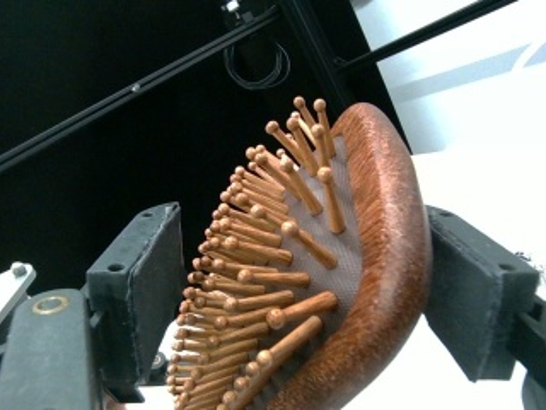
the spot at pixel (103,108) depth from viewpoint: 1.15 meters
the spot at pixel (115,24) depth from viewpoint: 1.22 meters
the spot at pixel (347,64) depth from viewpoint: 1.44 meters
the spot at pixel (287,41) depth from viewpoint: 1.50 meters
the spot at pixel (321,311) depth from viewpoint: 0.07 meters
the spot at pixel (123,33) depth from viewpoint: 1.23 meters
